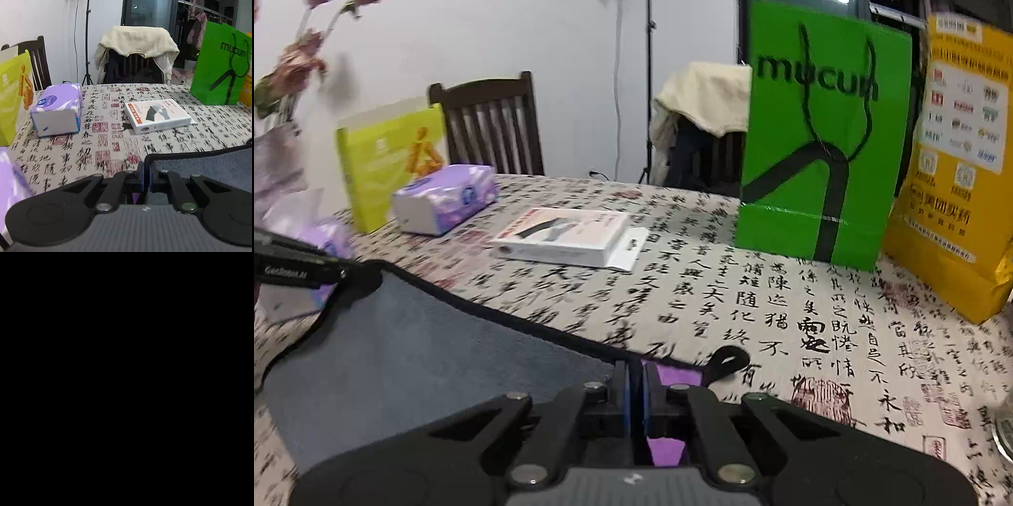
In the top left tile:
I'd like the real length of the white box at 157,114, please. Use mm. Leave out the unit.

137

